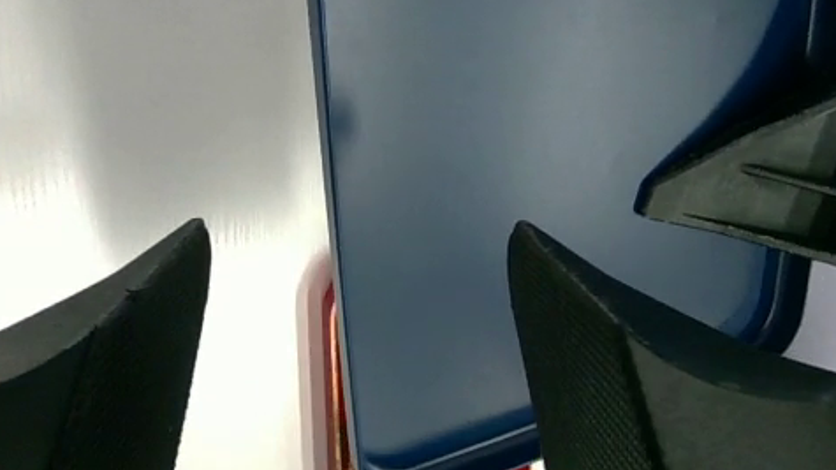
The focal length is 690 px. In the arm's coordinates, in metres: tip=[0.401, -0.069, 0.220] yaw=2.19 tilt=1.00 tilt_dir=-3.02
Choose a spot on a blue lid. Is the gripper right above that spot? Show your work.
Blue lid: pixel (525, 41)
Spot straight below the gripper: (88, 174)
Error right in the image ≈ 0.073 m
Error up in the image ≈ 0.047 m
Image right, in the arm's axes = (cos(yaw), sin(yaw)) = (cos(2.19), sin(2.19)) = (-0.580, 0.814)
Image up, in the arm's axes = (-sin(yaw), cos(yaw)) = (-0.814, -0.580)
Move = error right × image right + error up × image up = 0.073 × (-0.580, 0.814) + 0.047 × (-0.814, -0.580) = (-0.081, 0.032) m
Target = tip + move = (0.401, -0.069) + (-0.081, 0.032) = (0.320, -0.037) m
Distance to move = √((-0.081)² + 0.032²) = 0.087 m
Lined up (within 0.02 m)? 0.087 ≥ 0.02, so no
